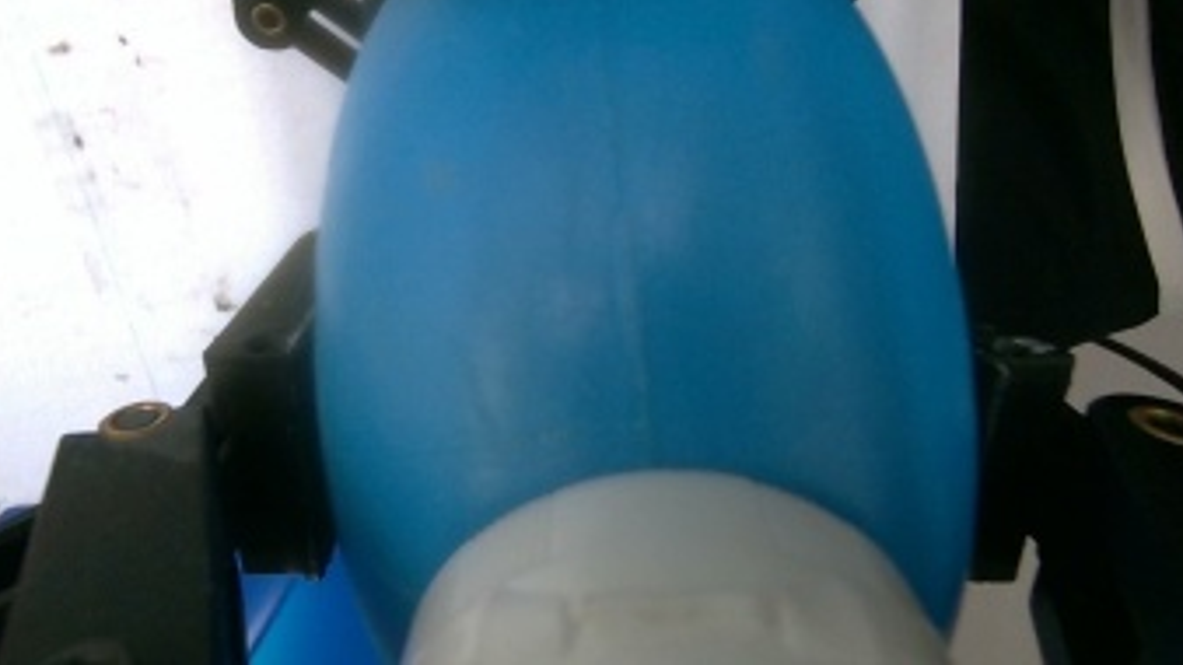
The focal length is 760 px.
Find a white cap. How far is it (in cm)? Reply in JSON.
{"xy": [656, 568], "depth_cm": 5.3}
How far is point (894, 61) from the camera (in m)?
0.234
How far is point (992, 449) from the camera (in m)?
0.080
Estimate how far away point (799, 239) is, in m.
0.066
